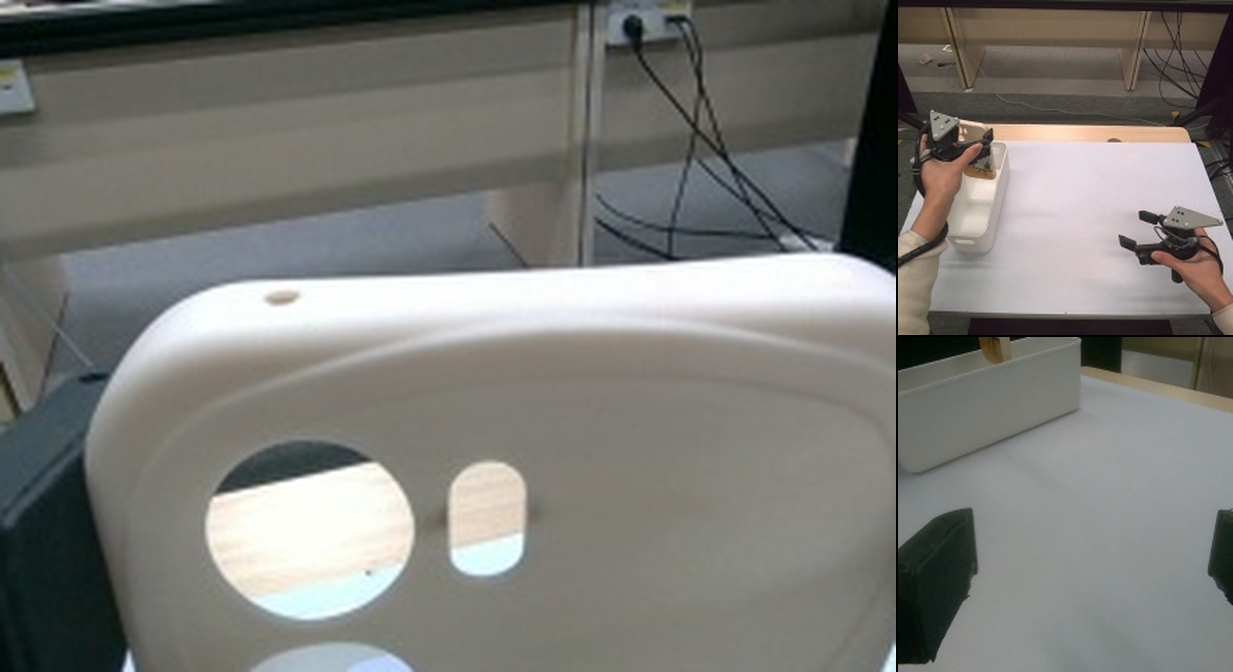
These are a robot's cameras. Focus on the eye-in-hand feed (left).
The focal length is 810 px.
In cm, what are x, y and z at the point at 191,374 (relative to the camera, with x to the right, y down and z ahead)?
(-2.1, 0.3, 6.8)

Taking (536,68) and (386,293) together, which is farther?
(536,68)

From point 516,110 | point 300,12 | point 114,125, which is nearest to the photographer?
point 300,12

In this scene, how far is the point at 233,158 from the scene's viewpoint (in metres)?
1.525

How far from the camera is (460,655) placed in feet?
0.267

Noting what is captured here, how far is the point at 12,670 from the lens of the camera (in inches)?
2.59

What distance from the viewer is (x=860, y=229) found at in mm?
1376

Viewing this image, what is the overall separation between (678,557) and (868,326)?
1.10 inches

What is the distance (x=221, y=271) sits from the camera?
2172mm

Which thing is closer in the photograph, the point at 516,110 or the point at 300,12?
the point at 300,12

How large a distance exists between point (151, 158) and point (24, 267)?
49.6 centimetres

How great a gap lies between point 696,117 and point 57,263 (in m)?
1.589

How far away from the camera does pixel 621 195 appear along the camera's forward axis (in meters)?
2.271

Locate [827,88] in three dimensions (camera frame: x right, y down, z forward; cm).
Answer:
(80.9, -53.0, 171.4)

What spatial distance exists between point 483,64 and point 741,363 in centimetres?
154.8

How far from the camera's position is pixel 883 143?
4.216 feet

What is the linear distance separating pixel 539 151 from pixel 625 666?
5.377 feet

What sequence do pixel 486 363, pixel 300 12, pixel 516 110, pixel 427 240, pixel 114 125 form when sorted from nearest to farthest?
pixel 486 363 → pixel 300 12 → pixel 114 125 → pixel 516 110 → pixel 427 240

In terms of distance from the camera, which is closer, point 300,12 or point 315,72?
point 300,12

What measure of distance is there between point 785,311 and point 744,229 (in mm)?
2177

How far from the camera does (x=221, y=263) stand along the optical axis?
2.216 metres

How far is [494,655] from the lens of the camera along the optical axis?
0.082 metres

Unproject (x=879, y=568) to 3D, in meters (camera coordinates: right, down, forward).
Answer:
(0.044, 0.024, 0.082)
